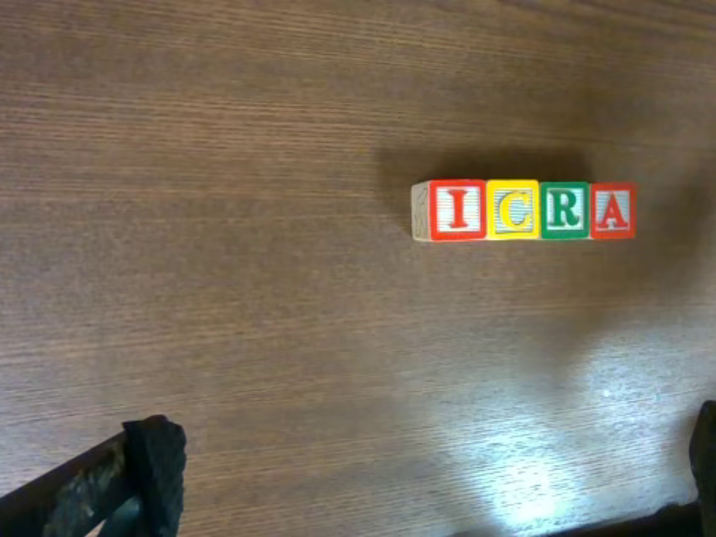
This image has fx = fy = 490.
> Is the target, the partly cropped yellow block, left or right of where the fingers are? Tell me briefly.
The partly cropped yellow block is positioned to the gripper's right.
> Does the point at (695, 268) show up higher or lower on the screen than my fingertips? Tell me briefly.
The point at (695, 268) is higher in the image.
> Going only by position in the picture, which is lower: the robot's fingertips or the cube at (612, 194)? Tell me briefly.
In the picture, the robot's fingertips appear lower than the cube at (612, 194).
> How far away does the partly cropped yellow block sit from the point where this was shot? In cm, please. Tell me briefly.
The estimated depth of the partly cropped yellow block from the camera is 24.7 cm.
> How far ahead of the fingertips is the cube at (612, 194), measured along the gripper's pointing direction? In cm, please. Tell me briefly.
The approach depth from the fingertips to the cube at (612, 194) is about 18.6 cm.
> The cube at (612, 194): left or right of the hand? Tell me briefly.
To grasp the cube at (612, 194), the jaws have to slide right.
